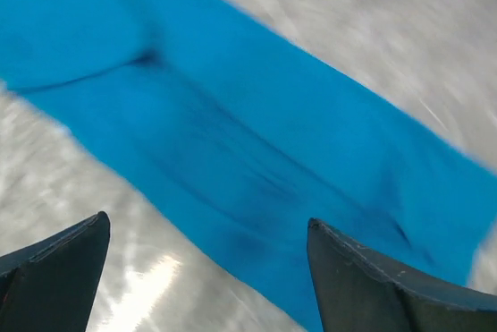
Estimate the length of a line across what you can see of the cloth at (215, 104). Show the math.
Physical size ≈ 21.9 cm
Opposite edges: (151, 200), (267, 28)
Size in pixels = √((267 - 151)² + (200 - 28)²) = 207 px
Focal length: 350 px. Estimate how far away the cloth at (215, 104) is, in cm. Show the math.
Depth = focal length · physical size / size in pixels = 350 · 21.9 / 207 = 37.0 cm
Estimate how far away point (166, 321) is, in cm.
30.3
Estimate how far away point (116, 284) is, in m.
0.312
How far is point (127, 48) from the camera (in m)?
0.364
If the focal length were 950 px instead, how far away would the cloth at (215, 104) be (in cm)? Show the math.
Depth = focal length · physical size / size in pixels = 950 · 21.9 / 207 = 100.5 cm
